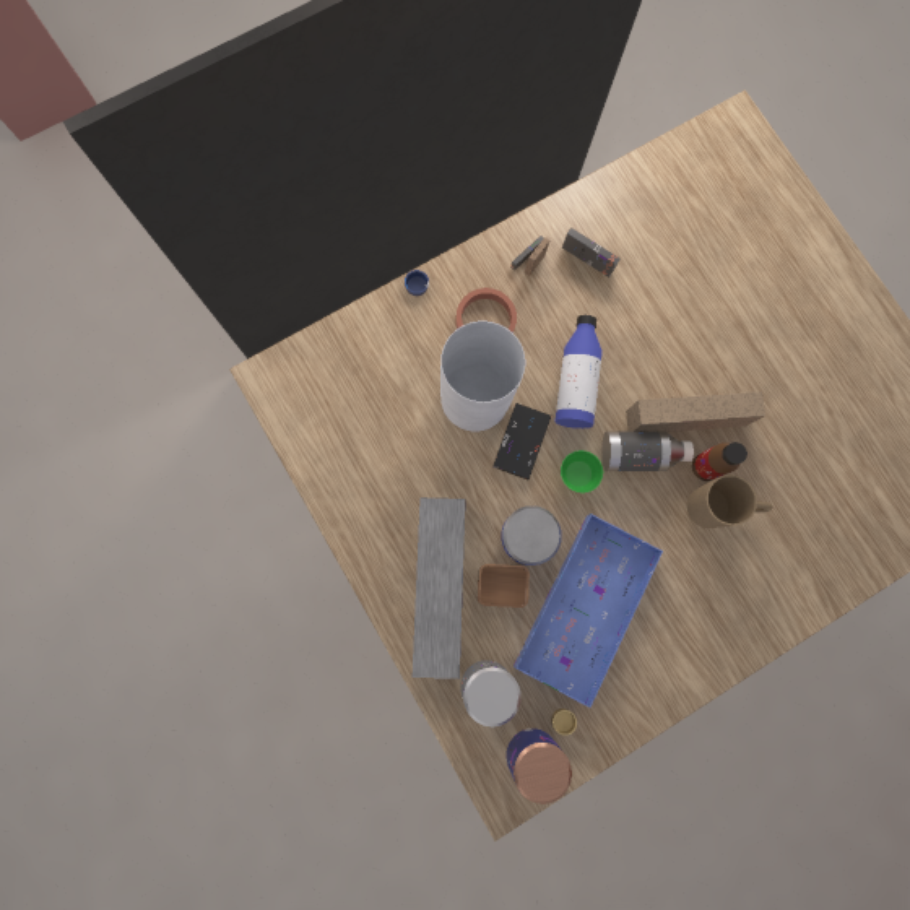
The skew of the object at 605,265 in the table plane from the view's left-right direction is 34 deg.
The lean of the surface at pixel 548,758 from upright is 89 deg.
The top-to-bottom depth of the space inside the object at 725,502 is 3 inches.
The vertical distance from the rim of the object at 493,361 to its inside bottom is 7 inches.
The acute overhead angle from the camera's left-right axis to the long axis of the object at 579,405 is 82 deg.
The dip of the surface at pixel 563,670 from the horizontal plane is 0 deg.
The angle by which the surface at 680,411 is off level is 1 deg.
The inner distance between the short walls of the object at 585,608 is 9 inches.
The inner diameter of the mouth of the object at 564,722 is 1 inch.
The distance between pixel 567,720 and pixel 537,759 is 5 inches.
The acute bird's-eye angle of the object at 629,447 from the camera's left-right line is 0 deg.
